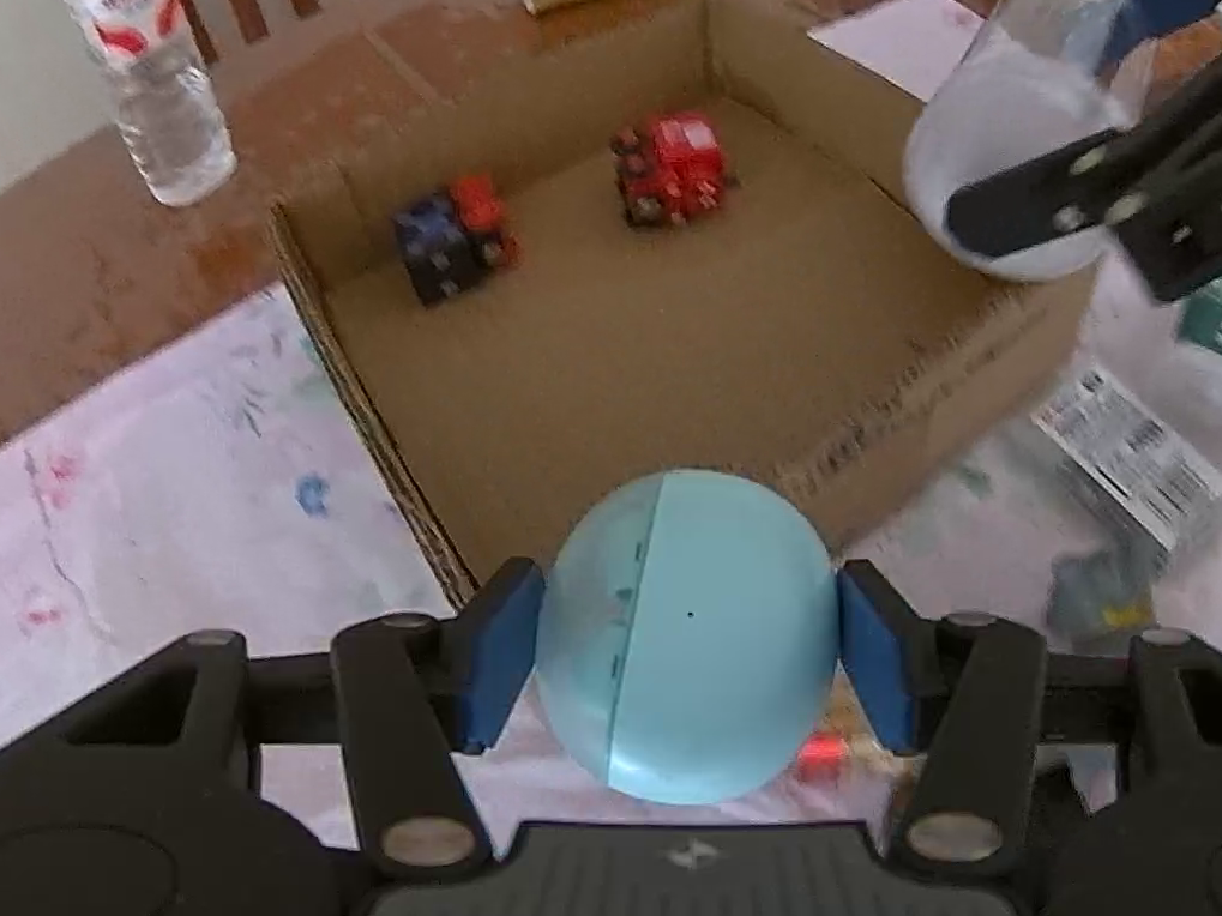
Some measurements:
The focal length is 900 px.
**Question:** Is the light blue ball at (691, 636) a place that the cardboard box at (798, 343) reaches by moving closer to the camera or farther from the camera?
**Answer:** Closer

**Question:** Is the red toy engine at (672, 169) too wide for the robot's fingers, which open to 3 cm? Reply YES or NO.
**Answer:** YES

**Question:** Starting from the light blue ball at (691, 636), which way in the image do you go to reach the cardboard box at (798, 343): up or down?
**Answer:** Up

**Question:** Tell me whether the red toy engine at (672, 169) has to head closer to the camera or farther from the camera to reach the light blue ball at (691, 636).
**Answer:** Closer

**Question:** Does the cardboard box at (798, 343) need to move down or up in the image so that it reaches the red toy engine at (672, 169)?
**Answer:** Up

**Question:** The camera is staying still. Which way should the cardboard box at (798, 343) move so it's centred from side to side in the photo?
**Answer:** Left

